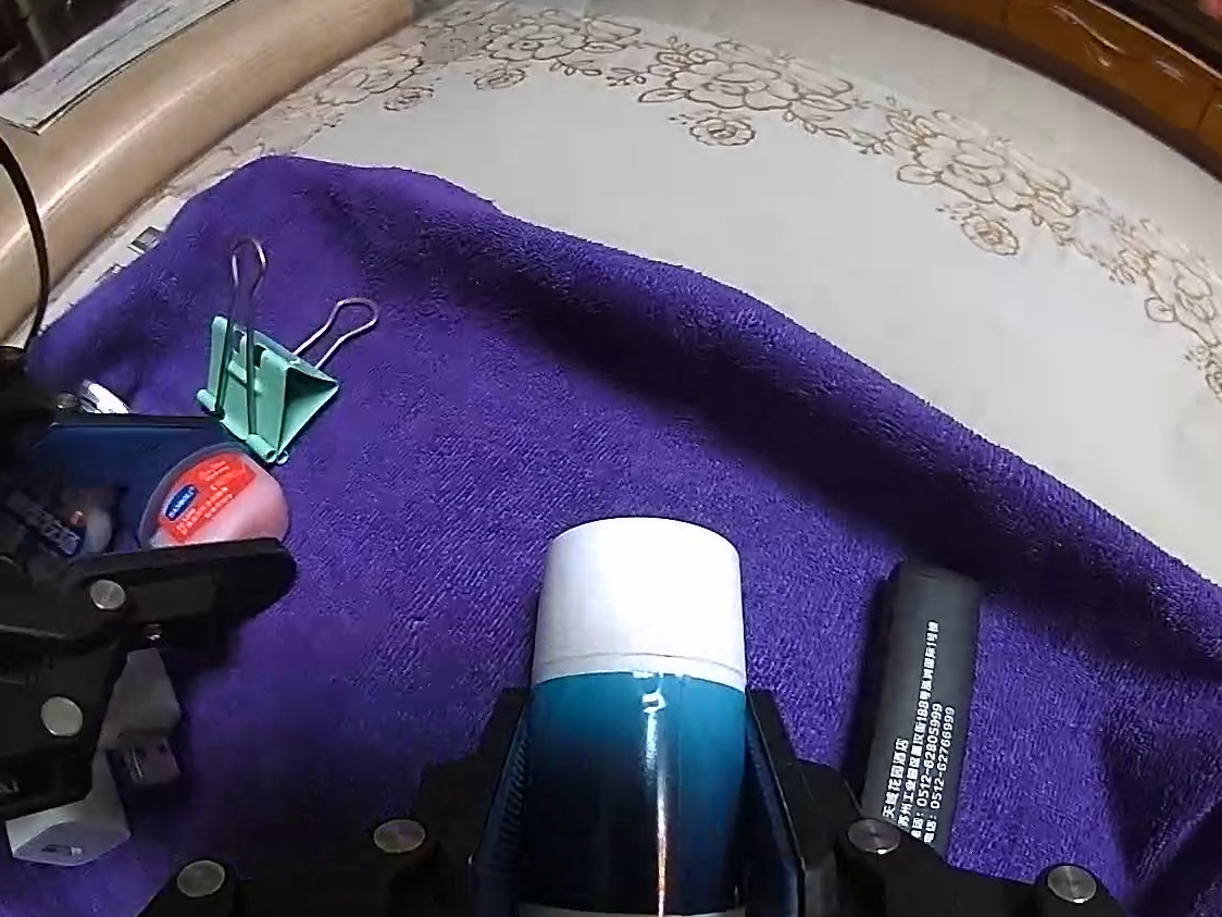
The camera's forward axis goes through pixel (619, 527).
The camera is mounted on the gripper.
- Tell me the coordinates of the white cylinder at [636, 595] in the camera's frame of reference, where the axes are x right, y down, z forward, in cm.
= (0.0, 0.8, 10.1)
